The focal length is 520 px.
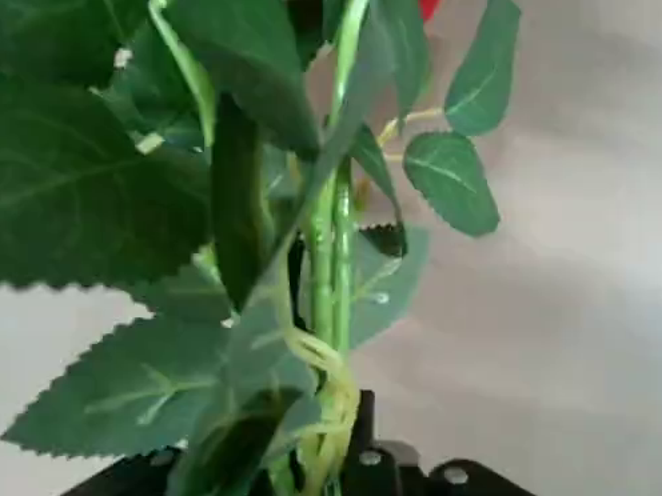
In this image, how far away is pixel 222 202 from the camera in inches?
3.44

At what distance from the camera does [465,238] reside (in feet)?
0.722

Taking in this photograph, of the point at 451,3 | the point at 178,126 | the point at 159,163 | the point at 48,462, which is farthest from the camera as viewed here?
the point at 48,462

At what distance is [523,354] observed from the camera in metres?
0.220

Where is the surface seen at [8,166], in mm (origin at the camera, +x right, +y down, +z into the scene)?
(-39, -10, 67)

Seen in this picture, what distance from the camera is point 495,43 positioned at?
0.570 ft

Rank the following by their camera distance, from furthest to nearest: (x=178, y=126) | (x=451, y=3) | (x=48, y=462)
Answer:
(x=48, y=462) → (x=451, y=3) → (x=178, y=126)

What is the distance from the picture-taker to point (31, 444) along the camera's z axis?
0.282 feet

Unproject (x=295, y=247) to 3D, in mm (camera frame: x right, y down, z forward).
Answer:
(-7, 0, 108)

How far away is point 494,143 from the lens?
0.710 feet

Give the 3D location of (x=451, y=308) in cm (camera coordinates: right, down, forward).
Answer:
(5.3, 2.6, 22.2)

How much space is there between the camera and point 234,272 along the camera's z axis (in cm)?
8.8

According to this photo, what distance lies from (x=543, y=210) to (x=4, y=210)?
0.654ft

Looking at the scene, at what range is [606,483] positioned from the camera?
0.716 feet

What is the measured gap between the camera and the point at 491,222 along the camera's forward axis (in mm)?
195

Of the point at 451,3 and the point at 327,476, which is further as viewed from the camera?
the point at 451,3

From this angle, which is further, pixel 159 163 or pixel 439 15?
pixel 439 15

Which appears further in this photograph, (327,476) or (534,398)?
(534,398)

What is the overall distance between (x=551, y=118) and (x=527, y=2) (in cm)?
5.0

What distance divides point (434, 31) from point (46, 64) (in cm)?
17.7

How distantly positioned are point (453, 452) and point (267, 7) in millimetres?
201

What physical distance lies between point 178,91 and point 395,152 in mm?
120
